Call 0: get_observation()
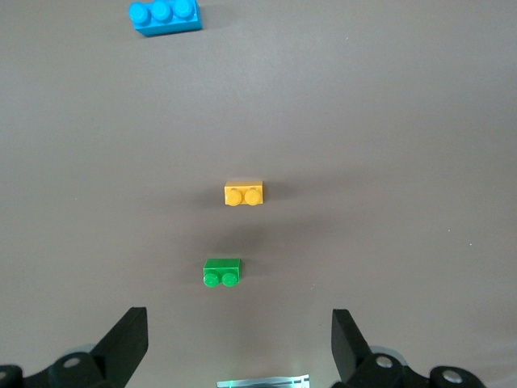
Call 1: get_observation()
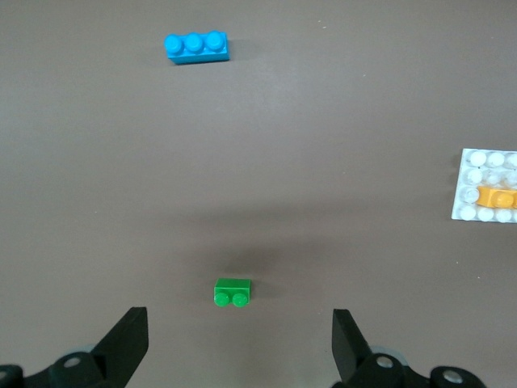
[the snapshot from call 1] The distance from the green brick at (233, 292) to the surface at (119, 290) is 22.6 cm.
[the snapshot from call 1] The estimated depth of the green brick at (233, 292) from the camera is 55.2 cm.
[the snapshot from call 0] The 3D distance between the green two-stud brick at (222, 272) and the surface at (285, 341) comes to 21.3 cm.
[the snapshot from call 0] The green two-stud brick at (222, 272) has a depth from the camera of 54.5 cm.
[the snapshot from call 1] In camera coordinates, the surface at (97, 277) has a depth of 59.0 cm.
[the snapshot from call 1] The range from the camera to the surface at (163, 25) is 50.7 cm.
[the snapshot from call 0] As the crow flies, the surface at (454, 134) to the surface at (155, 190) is 52.0 cm.
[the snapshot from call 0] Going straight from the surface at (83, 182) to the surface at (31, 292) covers 25.2 cm.
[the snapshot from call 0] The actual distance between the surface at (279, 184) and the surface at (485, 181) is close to 36.5 cm.
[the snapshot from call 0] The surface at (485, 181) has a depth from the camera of 54.6 cm.
